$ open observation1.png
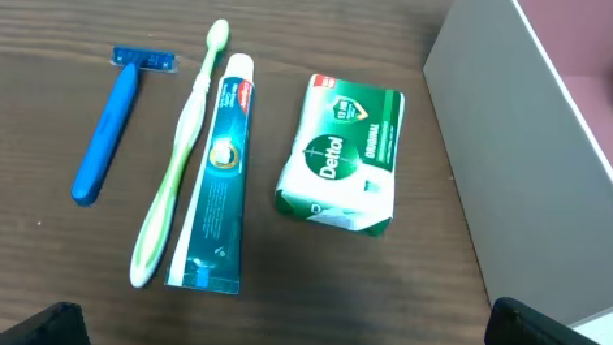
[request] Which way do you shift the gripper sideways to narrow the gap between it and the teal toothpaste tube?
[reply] left
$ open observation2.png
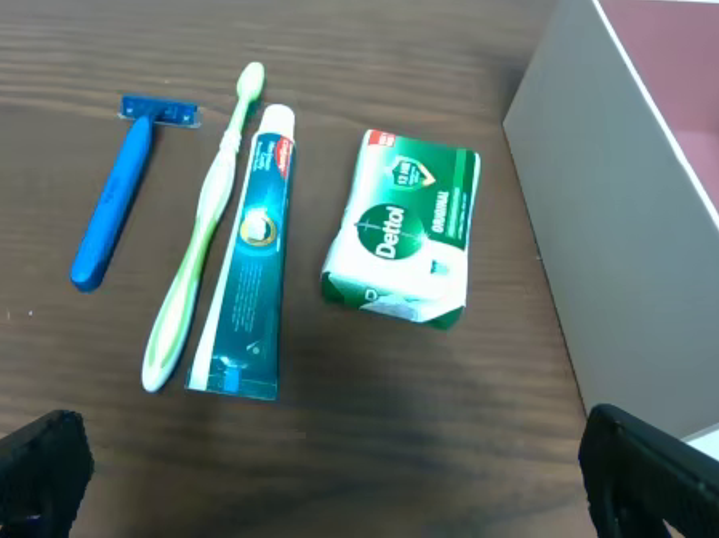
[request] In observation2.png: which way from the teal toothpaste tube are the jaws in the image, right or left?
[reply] right
